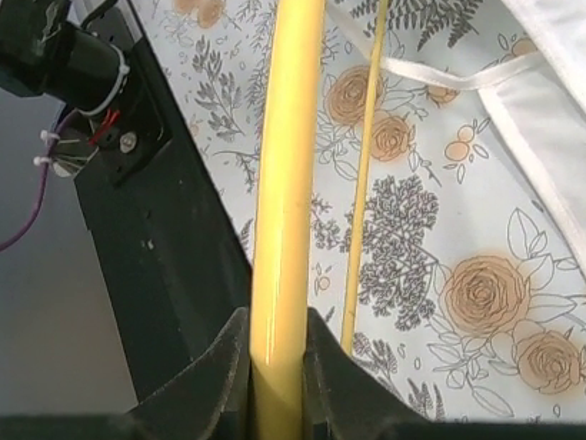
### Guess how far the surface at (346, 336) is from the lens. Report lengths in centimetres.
29.8 cm

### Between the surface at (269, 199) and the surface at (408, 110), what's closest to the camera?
The surface at (269, 199)

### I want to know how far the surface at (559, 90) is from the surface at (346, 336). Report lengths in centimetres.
16.1 cm

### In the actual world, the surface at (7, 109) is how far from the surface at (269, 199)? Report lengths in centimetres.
62.2 cm

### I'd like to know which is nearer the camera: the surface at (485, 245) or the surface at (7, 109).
The surface at (485, 245)

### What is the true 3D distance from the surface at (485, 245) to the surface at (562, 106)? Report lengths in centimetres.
7.5 cm

